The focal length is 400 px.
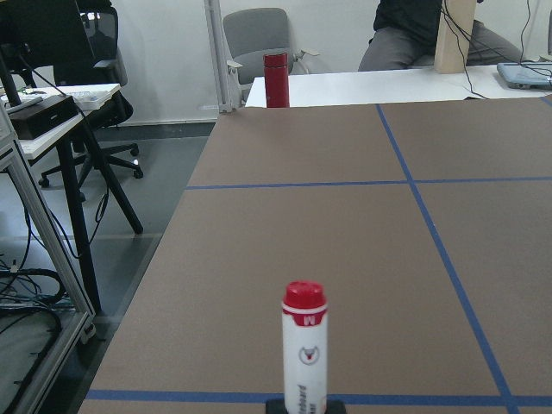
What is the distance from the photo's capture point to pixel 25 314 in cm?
150.9

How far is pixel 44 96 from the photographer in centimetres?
143.1

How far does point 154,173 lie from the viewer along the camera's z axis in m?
2.61

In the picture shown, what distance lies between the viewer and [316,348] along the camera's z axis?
164 millimetres

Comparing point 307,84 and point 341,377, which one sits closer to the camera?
point 341,377

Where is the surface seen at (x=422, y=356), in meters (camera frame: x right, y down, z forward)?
(0.151, 0.153, 0.414)

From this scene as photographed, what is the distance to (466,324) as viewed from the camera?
0.44 m

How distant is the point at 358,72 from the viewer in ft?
5.30

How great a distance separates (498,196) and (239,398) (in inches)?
20.14

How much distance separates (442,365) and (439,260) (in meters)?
0.16

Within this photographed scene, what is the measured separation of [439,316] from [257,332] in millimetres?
208

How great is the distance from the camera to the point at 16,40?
55.48 inches

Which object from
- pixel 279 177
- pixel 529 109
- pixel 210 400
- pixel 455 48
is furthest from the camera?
pixel 455 48

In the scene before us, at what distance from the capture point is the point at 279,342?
440 millimetres

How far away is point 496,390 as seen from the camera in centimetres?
37.9

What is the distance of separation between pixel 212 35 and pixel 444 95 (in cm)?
81.6

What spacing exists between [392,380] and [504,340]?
13.5 centimetres

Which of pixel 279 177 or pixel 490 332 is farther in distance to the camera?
pixel 279 177

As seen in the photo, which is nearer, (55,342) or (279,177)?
(279,177)

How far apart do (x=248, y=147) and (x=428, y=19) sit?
128.7 cm

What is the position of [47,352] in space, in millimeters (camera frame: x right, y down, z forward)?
(-778, 490, 1360)

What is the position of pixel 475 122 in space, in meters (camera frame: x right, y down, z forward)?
(0.439, -0.189, 0.881)

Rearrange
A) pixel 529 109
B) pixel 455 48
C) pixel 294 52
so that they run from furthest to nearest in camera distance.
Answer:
pixel 294 52 > pixel 455 48 > pixel 529 109
